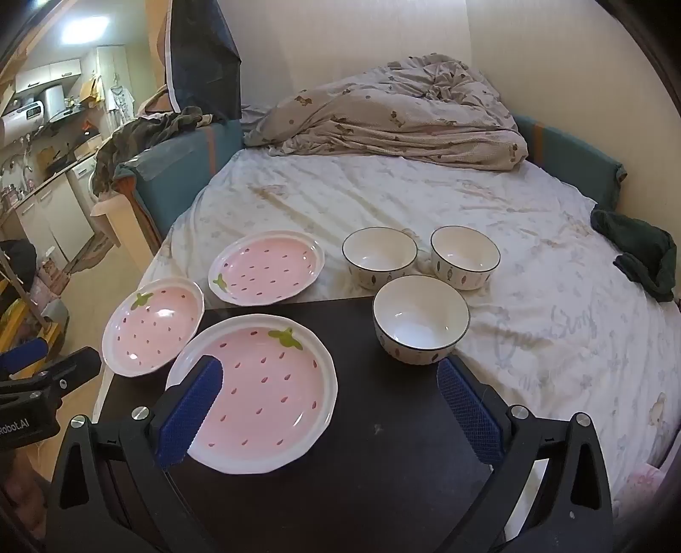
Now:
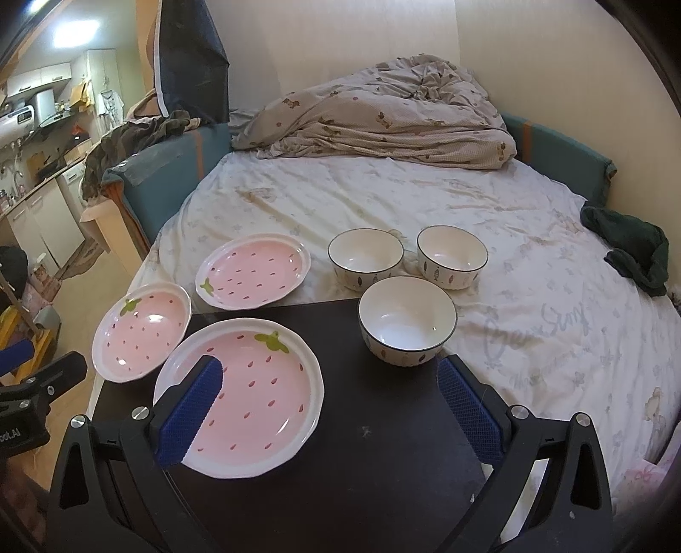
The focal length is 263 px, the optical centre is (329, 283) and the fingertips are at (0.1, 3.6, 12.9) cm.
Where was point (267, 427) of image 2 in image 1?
[279, 422]
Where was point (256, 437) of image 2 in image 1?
[268, 432]
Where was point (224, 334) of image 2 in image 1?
[236, 330]
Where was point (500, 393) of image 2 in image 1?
[504, 393]
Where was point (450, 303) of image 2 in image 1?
[463, 304]
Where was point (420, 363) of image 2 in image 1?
[432, 362]
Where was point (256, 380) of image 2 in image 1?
[268, 376]
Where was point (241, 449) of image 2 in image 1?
[252, 445]
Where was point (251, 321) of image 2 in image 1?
[264, 318]
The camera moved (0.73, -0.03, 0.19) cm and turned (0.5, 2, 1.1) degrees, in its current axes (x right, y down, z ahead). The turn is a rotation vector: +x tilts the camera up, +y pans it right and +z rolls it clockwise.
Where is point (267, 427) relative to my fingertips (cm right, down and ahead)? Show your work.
In image 1: (279, 422)
Lens distortion: too large to triangulate
Estimated depth ≈ 23.6 cm
Right of the camera ≈ -6.4 cm
Down from the camera ≈ 14.8 cm
From the fingertips = (right, down, depth) − fingertips = (-6.4, 14.8, 23.6) − (0.1, 3.6, 12.9) = (-6.5, 11.2, 10.7) cm
Would closing now pinch that exact spot? no
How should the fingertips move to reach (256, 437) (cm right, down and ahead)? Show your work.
In image 1: (268, 432)
Lens distortion: too large to triangulate
Estimated depth ≈ 22.7 cm
Right of the camera ≈ -7.4 cm
Down from the camera ≈ 15.7 cm
From the fingertips = (right, down, depth) − fingertips = (-7.4, 15.7, 22.7) − (0.1, 3.6, 12.9) = (-7.5, 12.1, 9.8) cm
Would closing now pinch that exact spot? no
